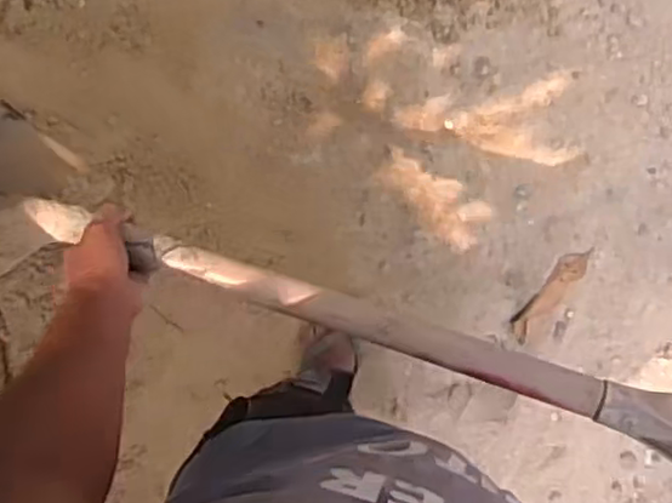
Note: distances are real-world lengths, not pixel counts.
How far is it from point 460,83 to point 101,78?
693mm

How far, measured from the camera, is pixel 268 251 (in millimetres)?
1503

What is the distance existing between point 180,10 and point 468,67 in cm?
57.4

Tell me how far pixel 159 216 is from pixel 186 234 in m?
0.06

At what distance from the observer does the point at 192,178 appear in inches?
58.34

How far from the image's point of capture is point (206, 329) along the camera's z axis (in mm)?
1463

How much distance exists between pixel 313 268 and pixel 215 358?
0.25m

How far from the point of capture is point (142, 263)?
0.76m

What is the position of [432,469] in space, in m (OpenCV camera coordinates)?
(0.058, 0.132, 0.489)

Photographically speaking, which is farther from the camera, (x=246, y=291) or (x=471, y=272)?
(x=471, y=272)

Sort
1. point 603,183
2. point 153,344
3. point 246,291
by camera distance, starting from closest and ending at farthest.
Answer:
1. point 246,291
2. point 153,344
3. point 603,183

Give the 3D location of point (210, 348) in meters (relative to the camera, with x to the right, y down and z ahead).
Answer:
(-0.231, 0.178, 1.460)

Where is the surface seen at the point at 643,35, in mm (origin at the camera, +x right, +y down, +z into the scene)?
(618, -436, 1624)

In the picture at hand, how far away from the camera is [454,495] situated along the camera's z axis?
45.8 cm

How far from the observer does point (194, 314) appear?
146.1 centimetres

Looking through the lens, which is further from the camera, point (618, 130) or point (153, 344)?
point (618, 130)

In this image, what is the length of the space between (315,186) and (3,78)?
1.959 feet

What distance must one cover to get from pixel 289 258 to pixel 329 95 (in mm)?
327

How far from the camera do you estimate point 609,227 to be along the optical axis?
1588 millimetres

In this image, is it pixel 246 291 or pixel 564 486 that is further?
pixel 564 486

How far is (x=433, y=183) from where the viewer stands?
5.097ft

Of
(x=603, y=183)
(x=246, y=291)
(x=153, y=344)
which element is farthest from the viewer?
(x=603, y=183)

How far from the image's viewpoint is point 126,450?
1.42 m
